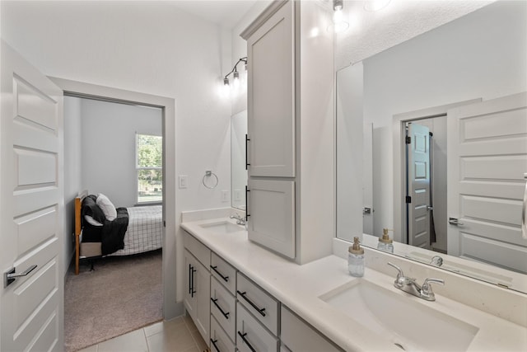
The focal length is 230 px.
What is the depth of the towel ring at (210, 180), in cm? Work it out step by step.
Edges: (210, 170), (210, 189)
Actual size ≈ 19.5 cm
Size in the image = 189 - 170 = 19 px
Distance from the camera = focal length · actual size / size in the image = 230 · 19.5 / 19 = 236.1 cm
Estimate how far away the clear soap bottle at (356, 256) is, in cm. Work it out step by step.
Edges: (355, 236), (356, 277)
Actual size ≈ 19.8 cm
Size in the image = √((356 - 355)² + (277 - 236)²) = 41 px
Distance from the camera = focal length · actual size / size in the image = 230 · 19.8 / 41 = 111.1 cm
